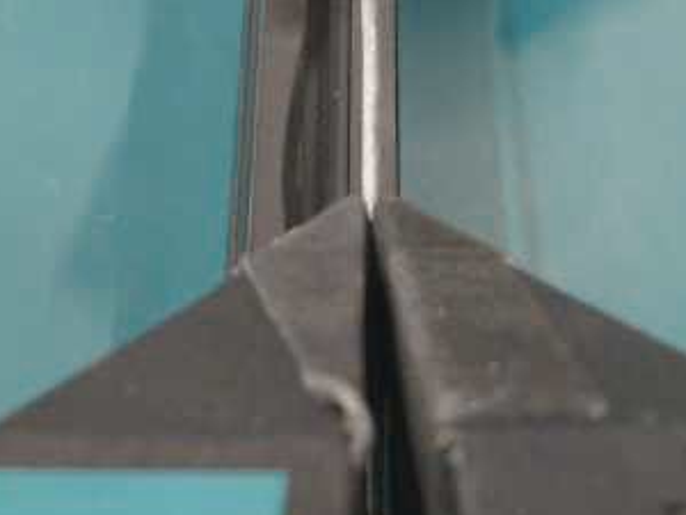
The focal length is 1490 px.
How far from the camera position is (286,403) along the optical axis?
9.8 cm

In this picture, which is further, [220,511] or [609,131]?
[609,131]

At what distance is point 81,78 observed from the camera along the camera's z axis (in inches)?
9.22

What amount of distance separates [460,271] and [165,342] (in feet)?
0.102

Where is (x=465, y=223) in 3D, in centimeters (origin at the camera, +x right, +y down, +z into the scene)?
(2.0, -0.5, 23.8)

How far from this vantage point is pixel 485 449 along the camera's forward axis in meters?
0.093

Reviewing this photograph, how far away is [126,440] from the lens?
0.091 metres

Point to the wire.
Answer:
[369,65]

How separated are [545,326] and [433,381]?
1.2cm

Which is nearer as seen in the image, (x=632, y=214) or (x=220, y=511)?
(x=220, y=511)

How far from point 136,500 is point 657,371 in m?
0.040

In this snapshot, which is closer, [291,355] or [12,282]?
[291,355]

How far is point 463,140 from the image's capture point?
247 millimetres

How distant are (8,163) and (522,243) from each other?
0.266 ft

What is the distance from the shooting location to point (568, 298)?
122 millimetres

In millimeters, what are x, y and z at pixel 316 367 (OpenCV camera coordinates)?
(-2, 8, 105)

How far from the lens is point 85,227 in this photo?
0.720ft

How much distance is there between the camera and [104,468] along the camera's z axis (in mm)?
87
